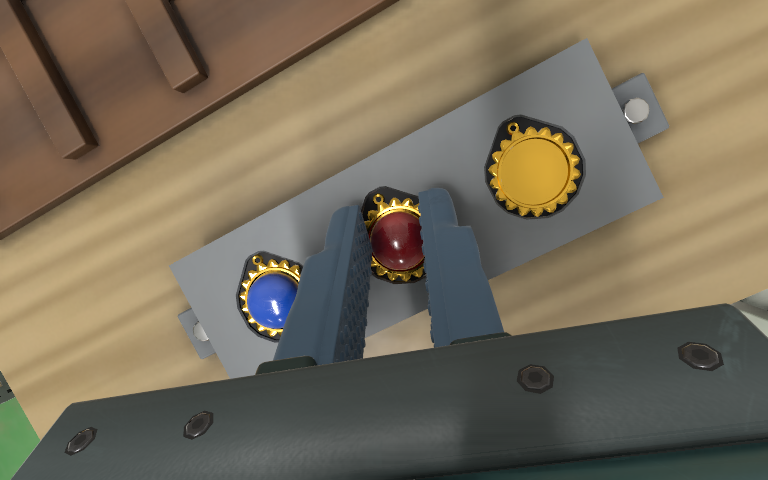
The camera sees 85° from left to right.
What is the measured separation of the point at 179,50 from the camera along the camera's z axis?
0.559 ft

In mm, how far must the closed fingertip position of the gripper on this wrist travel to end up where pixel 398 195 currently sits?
13

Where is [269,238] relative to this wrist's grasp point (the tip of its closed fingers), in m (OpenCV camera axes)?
(-0.049, 0.006, 0.013)

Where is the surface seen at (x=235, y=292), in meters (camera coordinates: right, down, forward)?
(-0.060, 0.021, 0.169)

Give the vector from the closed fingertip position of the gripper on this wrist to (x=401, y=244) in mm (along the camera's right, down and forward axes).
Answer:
(3, 8, -2)

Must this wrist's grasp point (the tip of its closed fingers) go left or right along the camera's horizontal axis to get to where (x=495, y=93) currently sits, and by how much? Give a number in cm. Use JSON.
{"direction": "right", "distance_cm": 3.6}

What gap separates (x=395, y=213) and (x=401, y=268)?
21 mm

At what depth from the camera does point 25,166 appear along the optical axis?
193 millimetres

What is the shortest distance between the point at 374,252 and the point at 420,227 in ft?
0.064

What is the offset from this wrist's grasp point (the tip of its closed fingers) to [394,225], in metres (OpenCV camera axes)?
(0.000, 0.002, -0.001)

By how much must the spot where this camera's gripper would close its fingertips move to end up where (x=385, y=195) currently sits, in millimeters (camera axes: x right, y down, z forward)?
(-3, -10, 8)

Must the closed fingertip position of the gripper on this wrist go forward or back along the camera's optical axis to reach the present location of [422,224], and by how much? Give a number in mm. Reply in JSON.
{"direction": "back", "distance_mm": 27}

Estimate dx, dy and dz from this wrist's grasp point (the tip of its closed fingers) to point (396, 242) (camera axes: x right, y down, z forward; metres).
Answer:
(0.001, 0.008, -0.002)

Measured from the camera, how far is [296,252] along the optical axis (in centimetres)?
16.5

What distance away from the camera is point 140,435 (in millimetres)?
65

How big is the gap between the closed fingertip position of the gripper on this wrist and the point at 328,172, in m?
0.049

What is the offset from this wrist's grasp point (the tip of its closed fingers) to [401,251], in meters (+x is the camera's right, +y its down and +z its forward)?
(0.003, 0.011, -0.002)

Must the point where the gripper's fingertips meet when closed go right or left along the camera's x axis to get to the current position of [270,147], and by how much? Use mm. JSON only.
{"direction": "left", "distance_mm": 55}

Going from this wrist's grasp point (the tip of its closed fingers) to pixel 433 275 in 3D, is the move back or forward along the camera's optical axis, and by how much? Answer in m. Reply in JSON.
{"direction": "back", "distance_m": 0.049}

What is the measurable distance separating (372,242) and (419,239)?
0.058 ft
